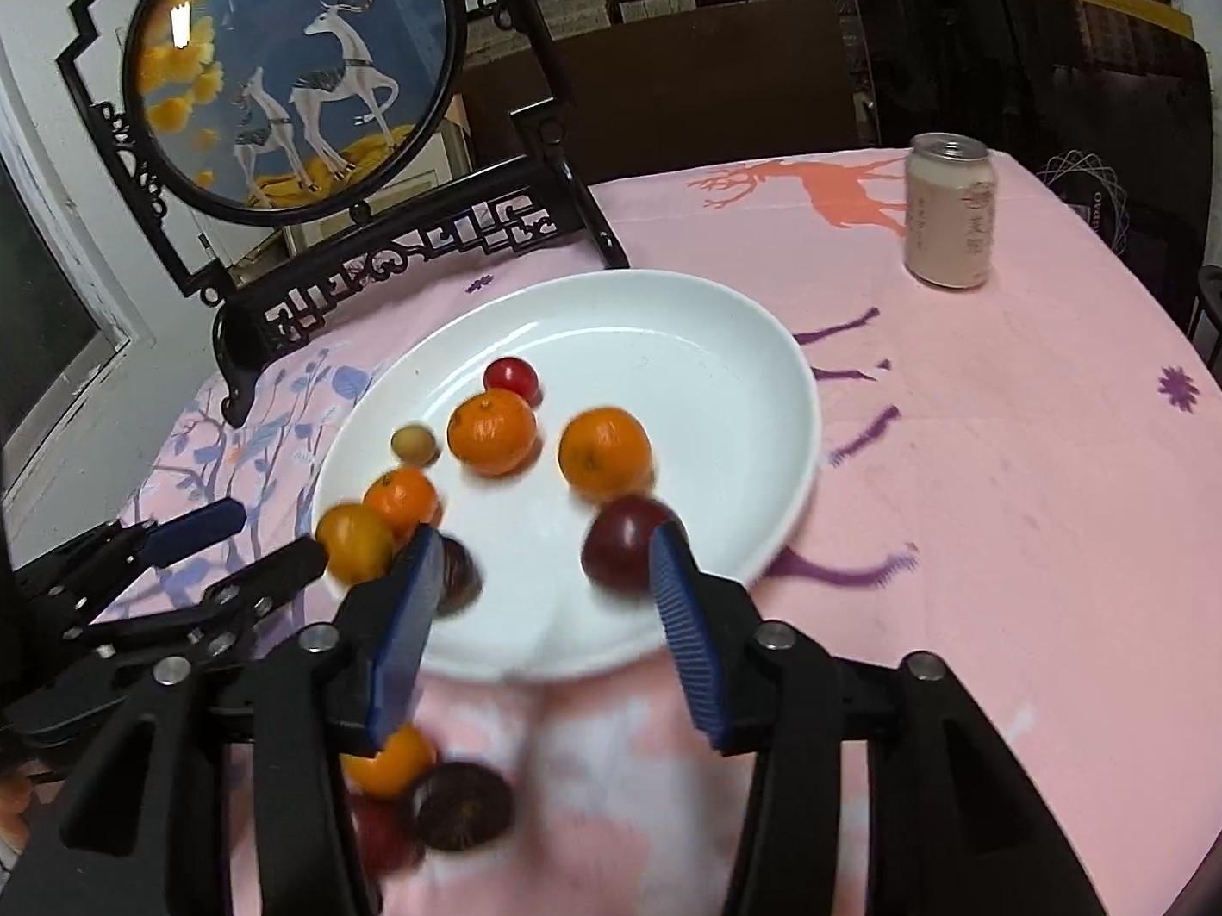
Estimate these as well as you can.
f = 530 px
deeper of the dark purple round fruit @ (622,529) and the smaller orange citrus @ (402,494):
The smaller orange citrus
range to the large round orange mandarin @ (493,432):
25.5cm
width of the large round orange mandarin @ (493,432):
4.3cm
